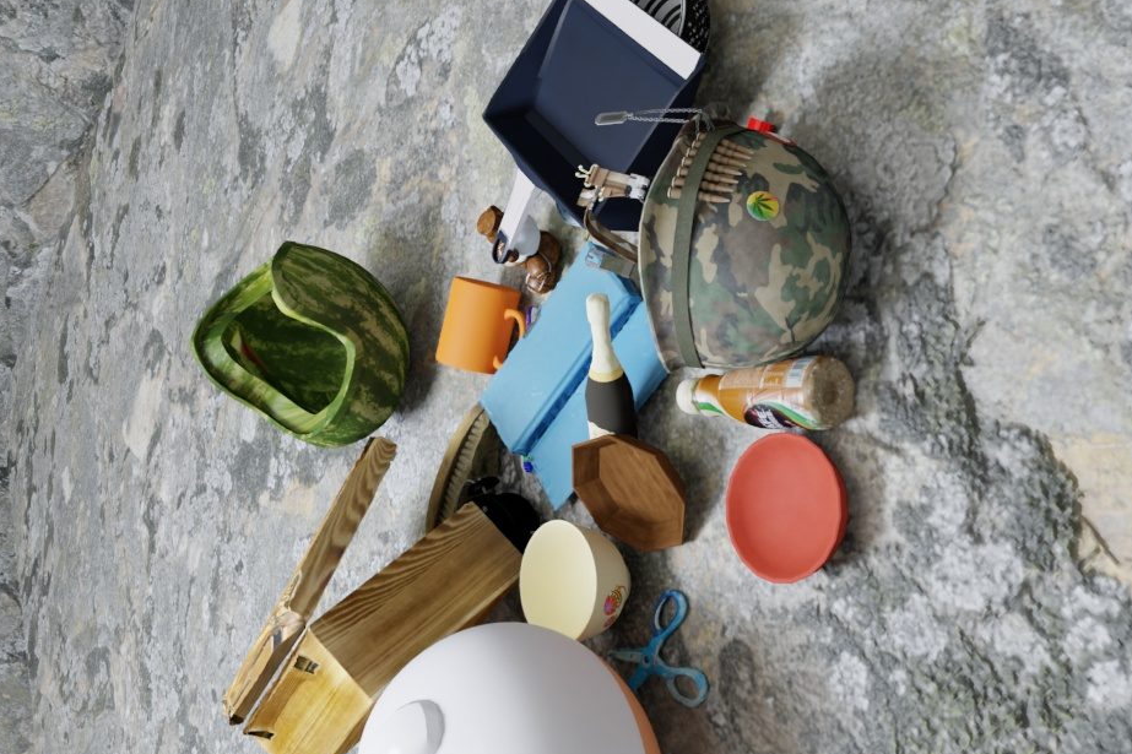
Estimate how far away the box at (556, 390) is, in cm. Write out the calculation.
Edge pixels: (637, 289), (508, 450)
True size across the view ≈ 21.2 cm
Size in pixels = √((637 - 508)² + (450 - 289)²) = 206 px
Focal length ≈ 1130 px
Distance from the camera = focal length × true size / size in pixels = 1130 × 21.2 / 206 = 116.3 cm
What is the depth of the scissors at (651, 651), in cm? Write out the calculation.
Edge pixels: (676, 589), (676, 700)
True size across the view ≈ 10.3 cm
Size in pixels = 700 - 589 = 111 px
Distance from the camera = focal length × true size / size in pixels = 1130 × 10.3 / 111 = 104.9 cm
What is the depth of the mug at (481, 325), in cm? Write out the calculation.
Edge pixels: (493, 283), (473, 372)
True size across the view ≈ 10.2 cm
Size in pixels = √((493 - 473)² + (372 - 283)²) = 91 px
Distance from the camera = focal length × true size / size in pixels = 1130 × 10.2 / 91 = 126.7 cm
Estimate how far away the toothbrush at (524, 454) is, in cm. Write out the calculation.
Edge pixels: (532, 305), (526, 472)
True size across the view ≈ 18.5 cm
Size in pixels = √((532 - 526)² + (472 - 305)²) = 167 px
Distance from the camera = focal length × true size / size in pixels = 1130 × 18.5 / 167 = 125.2 cm
